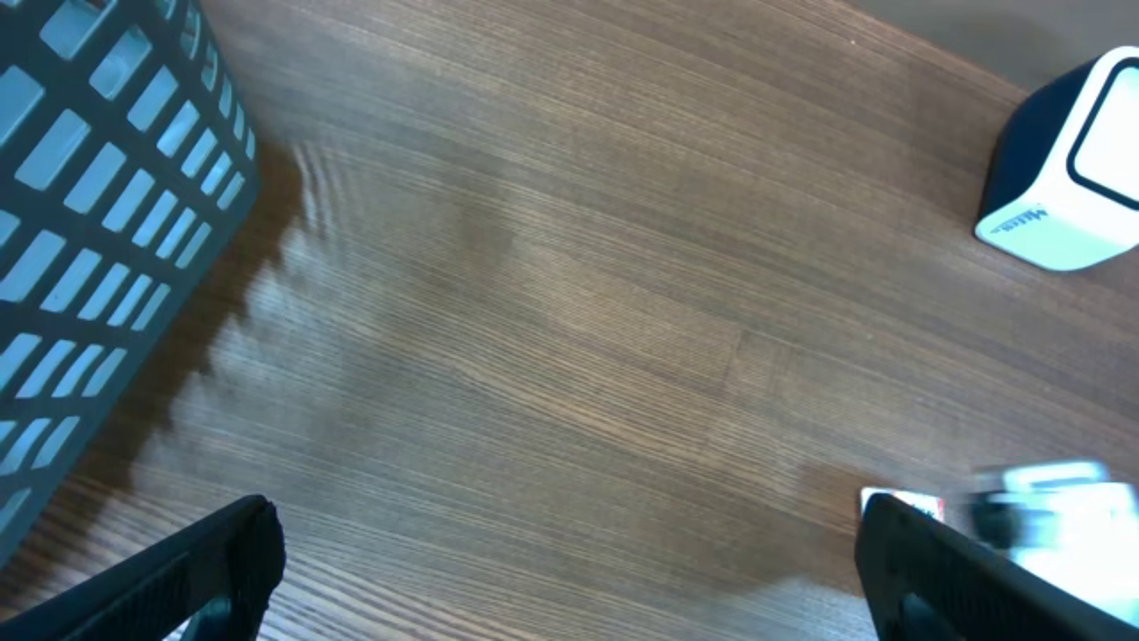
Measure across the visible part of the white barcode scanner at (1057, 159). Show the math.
True span: about 13.1 cm
Edge pixels: (1057, 81), (1057, 269)
Span in the image = 269 - 81 = 188 px
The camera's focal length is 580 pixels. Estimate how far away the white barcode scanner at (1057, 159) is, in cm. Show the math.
Depth = focal length * true span / span in the image = 580 * 13.1 / 188 = 40.4 cm
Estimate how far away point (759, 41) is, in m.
0.43
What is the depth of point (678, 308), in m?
0.38
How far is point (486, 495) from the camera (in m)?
0.34
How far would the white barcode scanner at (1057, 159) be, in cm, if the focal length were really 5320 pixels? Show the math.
Depth = focal length * true span / span in the image = 5320 * 13.1 / 188 = 370.7 cm
